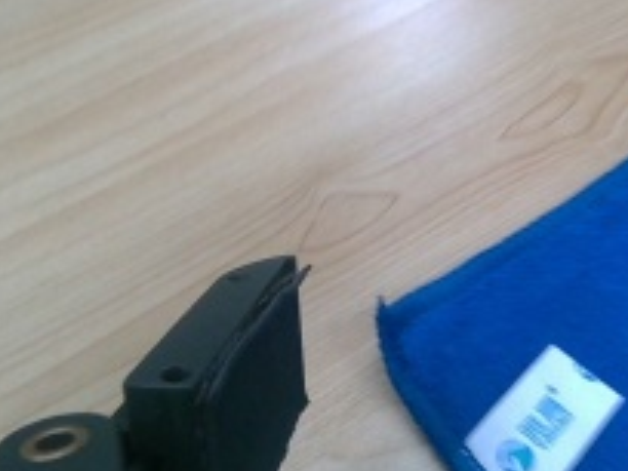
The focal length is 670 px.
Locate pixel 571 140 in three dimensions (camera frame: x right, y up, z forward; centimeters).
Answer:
(7.7, 2.9, 19.2)

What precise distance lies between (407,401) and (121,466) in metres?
0.096

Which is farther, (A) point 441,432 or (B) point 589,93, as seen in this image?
(B) point 589,93

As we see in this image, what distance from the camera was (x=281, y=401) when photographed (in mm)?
90

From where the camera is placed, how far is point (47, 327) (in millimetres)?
178

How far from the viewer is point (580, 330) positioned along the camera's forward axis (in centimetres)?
15.4

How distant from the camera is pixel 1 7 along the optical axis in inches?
10.23

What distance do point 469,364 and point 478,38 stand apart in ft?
0.395

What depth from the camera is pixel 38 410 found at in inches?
6.51

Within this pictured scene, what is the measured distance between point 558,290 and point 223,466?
0.115 metres

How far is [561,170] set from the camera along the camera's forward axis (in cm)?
18.5

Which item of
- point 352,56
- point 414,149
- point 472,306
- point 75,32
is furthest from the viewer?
point 75,32

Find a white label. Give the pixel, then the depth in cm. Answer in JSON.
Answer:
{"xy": [540, 429], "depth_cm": 14.3}

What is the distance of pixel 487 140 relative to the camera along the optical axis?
195 millimetres

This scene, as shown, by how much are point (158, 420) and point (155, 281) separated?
0.378 ft

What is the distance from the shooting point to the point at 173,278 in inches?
7.16

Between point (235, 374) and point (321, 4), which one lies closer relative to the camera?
point (235, 374)

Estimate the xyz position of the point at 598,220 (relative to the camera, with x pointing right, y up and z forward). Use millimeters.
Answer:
(77, 4, 171)
